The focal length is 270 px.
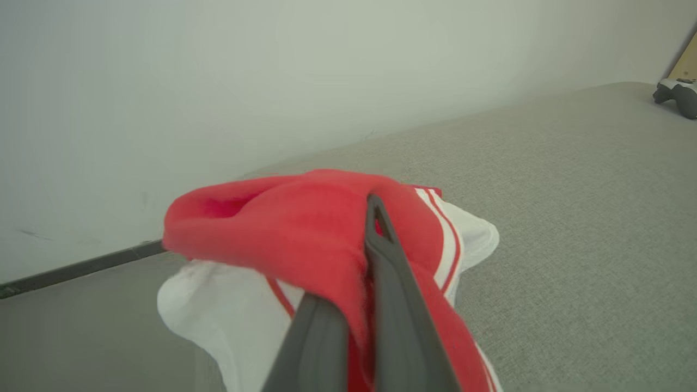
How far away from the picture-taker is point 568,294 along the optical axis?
9.48 inches

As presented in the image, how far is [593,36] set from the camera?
2.302 feet

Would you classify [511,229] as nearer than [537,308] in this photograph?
No

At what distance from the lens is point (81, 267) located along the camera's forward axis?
68.1 cm

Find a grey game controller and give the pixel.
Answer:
(678, 95)

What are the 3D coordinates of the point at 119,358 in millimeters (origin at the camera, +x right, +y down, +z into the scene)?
(-539, 330, 598)

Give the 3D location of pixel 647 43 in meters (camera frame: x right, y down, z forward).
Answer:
(0.905, -0.531, 0.769)

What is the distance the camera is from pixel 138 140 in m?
0.542

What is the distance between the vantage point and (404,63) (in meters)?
0.603

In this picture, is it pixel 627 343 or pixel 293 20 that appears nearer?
pixel 627 343

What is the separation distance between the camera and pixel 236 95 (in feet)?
1.792

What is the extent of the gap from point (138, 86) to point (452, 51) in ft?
2.156

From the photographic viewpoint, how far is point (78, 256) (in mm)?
660

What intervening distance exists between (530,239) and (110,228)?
862mm

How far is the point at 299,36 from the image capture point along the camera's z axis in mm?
512

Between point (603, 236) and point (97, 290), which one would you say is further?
point (97, 290)

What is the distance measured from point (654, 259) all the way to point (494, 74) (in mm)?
598

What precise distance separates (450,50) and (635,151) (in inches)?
16.21
